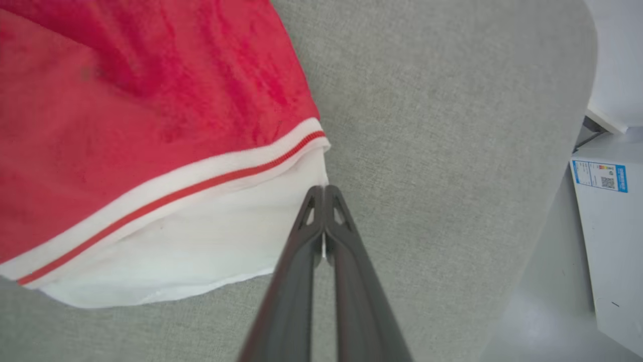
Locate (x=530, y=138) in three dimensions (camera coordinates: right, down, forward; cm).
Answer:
(16.7, -3.3, 19.0)

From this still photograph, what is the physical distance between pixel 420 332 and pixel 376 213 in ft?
0.356

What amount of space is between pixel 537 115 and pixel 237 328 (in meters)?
0.275

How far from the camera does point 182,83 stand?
0.414 feet

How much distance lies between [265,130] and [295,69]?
3.7 centimetres

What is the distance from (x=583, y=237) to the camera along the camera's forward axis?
651 mm

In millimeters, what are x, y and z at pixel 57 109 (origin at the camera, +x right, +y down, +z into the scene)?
(-126, -33, 111)

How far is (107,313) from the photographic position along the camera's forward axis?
0.142 meters

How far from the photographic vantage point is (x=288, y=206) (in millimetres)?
135

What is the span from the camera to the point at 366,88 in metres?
0.153

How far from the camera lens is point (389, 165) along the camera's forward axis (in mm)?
163

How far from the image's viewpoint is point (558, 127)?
0.199 m

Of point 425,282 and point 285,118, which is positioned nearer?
point 285,118

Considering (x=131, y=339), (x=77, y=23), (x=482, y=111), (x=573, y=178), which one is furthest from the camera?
(x=573, y=178)

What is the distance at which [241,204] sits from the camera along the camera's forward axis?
13.1 cm

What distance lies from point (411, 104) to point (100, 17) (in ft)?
0.585

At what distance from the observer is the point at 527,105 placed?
185 millimetres

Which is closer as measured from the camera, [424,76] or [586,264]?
[424,76]

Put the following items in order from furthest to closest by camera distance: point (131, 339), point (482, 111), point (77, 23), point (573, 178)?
point (573, 178), point (482, 111), point (131, 339), point (77, 23)

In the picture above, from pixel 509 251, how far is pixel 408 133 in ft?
0.460

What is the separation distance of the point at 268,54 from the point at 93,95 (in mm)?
89

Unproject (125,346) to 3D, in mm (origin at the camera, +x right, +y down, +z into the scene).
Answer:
(-124, 106, 148)

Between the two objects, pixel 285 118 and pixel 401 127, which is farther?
pixel 401 127
